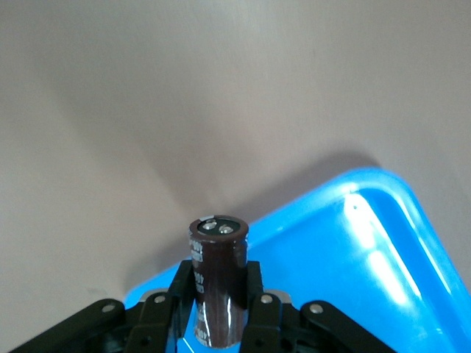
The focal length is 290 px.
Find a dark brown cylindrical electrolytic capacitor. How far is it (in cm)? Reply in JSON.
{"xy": [218, 237], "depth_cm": 13.3}
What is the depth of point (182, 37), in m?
0.228
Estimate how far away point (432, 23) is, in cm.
20.6
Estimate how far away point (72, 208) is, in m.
0.268
